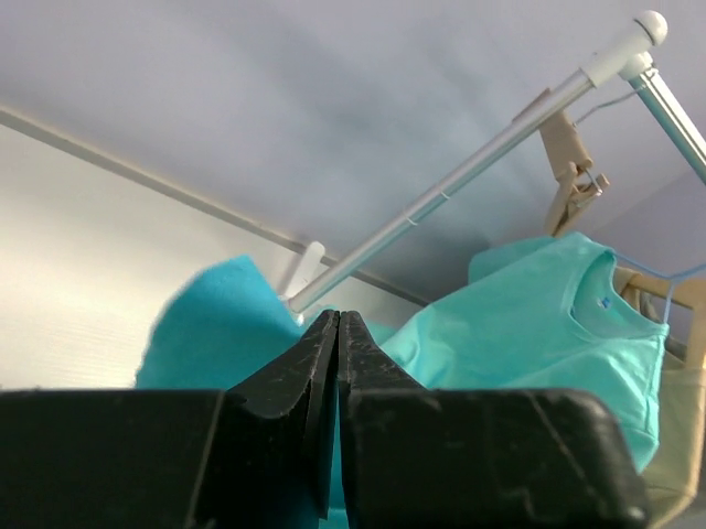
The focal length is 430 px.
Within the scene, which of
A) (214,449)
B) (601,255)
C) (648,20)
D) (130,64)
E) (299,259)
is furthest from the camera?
(299,259)

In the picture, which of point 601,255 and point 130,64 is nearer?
point 130,64

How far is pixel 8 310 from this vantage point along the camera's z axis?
0.392 m

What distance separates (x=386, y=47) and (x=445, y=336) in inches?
16.86

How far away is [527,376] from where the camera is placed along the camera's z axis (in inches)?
21.06

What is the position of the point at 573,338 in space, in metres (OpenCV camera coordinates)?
(0.272, 0.085, 0.537)

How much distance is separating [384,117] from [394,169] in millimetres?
93

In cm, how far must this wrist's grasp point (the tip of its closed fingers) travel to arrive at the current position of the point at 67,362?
37.3

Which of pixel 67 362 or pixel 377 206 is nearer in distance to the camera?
pixel 67 362

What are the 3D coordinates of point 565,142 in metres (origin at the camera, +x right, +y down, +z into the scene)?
(0.187, -0.114, 0.382)

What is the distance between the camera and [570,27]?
1.789ft

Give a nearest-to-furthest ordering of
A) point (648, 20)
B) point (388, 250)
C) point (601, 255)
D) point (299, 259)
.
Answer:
point (648, 20) → point (601, 255) → point (299, 259) → point (388, 250)

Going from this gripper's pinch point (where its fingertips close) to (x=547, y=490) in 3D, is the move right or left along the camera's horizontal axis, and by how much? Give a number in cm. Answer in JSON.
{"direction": "right", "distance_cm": 1.9}

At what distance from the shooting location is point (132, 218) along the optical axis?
0.545 metres

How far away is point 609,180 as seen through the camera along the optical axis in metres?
0.762

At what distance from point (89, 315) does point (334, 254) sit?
0.445 m

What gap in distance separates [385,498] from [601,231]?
96.7 centimetres

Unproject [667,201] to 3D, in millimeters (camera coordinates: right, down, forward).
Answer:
(568, -127, 778)

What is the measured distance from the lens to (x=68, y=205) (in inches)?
19.44

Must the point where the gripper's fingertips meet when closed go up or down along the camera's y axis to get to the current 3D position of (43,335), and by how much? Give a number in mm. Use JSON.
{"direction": "down", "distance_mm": 45}

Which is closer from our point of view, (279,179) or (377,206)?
(279,179)

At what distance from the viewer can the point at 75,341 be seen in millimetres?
416

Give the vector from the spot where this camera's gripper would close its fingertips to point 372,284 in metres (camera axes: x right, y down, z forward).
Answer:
(0.037, 0.011, 0.692)

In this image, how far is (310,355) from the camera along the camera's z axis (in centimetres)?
10.0

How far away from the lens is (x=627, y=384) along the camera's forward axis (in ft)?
1.414

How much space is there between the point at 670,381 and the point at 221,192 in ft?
2.104

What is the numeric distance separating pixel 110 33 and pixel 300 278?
392 mm
